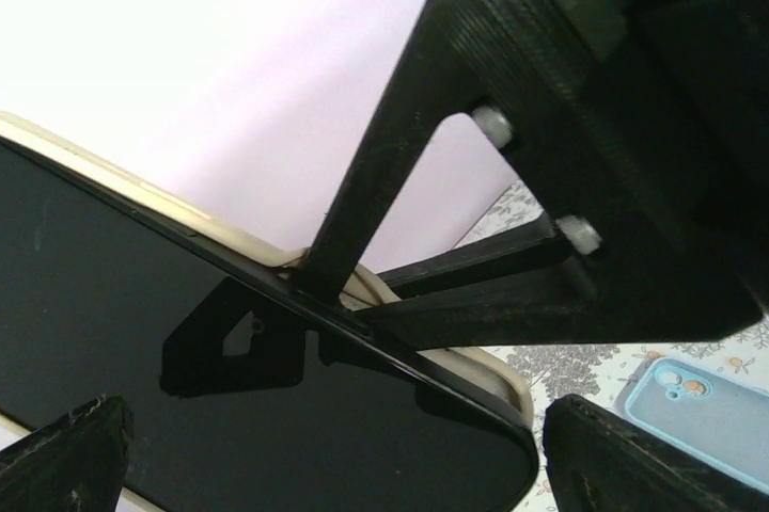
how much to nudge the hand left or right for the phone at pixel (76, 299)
left by 5.7 centimetres

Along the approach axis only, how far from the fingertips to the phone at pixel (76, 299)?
1.5 centimetres

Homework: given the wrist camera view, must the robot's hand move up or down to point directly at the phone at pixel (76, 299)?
up

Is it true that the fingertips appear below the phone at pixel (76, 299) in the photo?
yes

